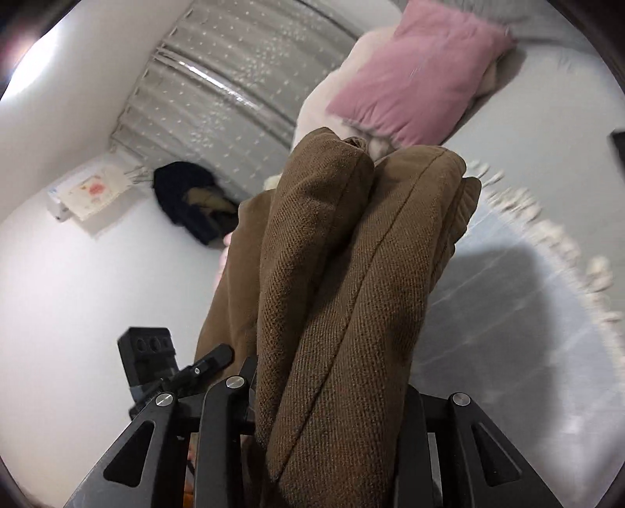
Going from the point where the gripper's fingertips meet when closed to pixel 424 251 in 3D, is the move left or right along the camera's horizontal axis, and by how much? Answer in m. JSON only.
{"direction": "right", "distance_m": 0.035}

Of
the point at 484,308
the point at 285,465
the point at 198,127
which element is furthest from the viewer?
the point at 198,127

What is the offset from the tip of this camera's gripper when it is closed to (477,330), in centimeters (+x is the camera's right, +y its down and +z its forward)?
(14.9, 1.8, 4.9)

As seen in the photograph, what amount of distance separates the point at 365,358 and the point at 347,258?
3.5 centimetres

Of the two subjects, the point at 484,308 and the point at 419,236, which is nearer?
the point at 419,236

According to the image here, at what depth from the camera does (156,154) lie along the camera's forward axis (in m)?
2.250

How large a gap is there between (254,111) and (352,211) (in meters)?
2.505

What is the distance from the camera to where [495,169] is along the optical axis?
24.5cm

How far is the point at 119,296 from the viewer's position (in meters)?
1.498

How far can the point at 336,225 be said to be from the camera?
0.087m

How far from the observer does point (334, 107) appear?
0.522 meters

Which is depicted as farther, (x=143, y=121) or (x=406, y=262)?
(x=143, y=121)

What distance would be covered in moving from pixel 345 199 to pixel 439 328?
0.626 feet

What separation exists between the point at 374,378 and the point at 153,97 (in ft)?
10.350

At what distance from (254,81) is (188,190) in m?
1.345

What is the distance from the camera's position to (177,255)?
217.5 cm

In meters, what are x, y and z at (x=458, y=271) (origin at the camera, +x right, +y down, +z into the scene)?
(0.158, 0.002, 0.232)

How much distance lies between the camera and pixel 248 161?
2347mm

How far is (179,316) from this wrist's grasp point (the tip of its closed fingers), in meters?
2.119

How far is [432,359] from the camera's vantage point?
20.2 cm

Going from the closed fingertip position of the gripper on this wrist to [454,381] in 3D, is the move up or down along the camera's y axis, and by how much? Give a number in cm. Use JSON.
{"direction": "down", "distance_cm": 6.2}

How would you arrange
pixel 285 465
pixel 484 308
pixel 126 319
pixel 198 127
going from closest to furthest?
pixel 285 465 → pixel 484 308 → pixel 126 319 → pixel 198 127

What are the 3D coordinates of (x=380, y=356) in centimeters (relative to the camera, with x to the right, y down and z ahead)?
(1.9, 2.5, 6.3)

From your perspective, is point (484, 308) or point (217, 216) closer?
point (484, 308)

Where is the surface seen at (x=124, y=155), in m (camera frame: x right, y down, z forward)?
(-2.452, -1.476, 2.127)

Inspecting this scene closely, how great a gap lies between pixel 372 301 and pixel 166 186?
2.914 m

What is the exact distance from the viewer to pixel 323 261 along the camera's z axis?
8.4 cm
